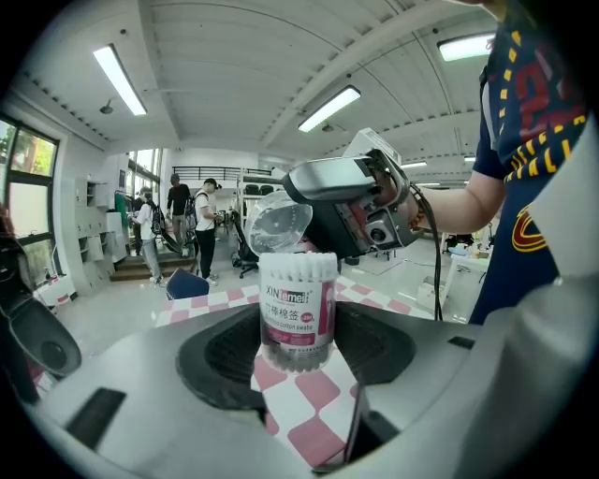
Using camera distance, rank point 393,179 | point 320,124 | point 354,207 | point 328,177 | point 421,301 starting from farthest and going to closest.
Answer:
point 320,124 > point 421,301 > point 354,207 > point 393,179 > point 328,177

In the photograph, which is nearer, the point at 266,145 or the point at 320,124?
the point at 320,124

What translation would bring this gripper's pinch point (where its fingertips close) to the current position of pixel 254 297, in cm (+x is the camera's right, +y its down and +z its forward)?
(-18.1, 18.8, 41.3)

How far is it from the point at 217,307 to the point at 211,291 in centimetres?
185.1

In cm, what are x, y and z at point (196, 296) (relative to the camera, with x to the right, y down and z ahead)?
(-56.2, 32.7, 65.1)

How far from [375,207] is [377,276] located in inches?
116.66

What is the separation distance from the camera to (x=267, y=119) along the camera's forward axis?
2.219 meters

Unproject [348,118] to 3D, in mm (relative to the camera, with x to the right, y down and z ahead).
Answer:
(956, -2245, 2115)

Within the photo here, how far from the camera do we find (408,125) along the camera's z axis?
1904 millimetres

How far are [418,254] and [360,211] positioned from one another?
4.988 meters

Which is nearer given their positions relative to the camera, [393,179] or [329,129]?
[393,179]

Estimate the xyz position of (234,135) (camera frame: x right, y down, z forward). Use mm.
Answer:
(-1457, -2355, 2682)

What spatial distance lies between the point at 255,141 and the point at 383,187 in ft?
12.708

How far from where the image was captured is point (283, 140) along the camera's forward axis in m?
3.154

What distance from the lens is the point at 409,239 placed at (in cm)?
13.7

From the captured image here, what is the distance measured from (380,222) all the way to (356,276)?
282.9cm

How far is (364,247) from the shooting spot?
0.599 ft

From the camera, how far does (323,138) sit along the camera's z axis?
303.2 centimetres

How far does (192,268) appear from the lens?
7.806 feet

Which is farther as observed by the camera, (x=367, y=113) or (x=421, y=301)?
(x=367, y=113)

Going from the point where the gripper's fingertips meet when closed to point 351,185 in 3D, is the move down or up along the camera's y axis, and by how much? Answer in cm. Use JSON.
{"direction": "up", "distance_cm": 9.2}

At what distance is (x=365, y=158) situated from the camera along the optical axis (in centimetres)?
11.9

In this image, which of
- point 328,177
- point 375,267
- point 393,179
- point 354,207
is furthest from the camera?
point 375,267

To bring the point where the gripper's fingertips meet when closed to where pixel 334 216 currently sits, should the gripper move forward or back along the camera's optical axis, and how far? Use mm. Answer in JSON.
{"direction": "forward", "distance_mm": 69}

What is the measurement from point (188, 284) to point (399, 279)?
10.466 feet

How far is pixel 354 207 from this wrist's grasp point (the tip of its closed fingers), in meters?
0.126

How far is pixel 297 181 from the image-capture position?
0.286ft
